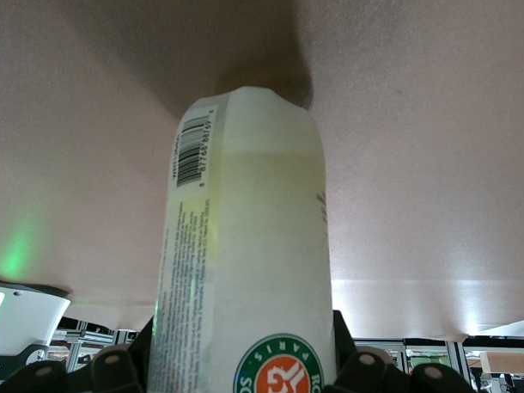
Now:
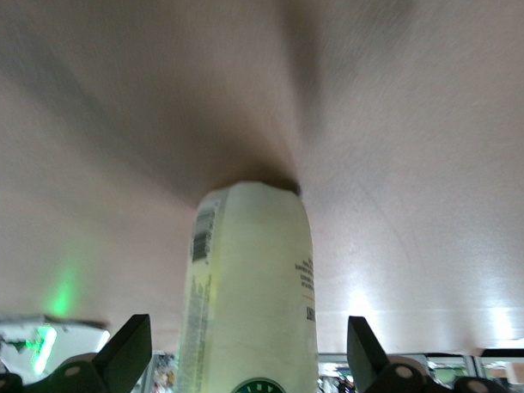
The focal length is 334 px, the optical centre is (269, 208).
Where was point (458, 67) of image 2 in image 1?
out of view
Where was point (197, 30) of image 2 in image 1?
out of view
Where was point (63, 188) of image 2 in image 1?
out of view
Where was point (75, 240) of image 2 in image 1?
[0, 140]
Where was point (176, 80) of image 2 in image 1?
out of view
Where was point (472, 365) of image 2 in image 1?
[454, 352]
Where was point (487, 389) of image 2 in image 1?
on the gripper
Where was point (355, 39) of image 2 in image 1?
out of view
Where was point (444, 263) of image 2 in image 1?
[478, 207]
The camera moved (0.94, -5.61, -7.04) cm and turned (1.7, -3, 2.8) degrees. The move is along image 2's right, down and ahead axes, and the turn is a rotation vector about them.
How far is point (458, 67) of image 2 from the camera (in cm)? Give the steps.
Same point in image 1: out of view, so can't triangulate
Depth ≈ 12.7 cm
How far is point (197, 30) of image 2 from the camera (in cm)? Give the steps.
Same point in image 1: out of view, so can't triangulate
Depth ≈ 11.5 cm
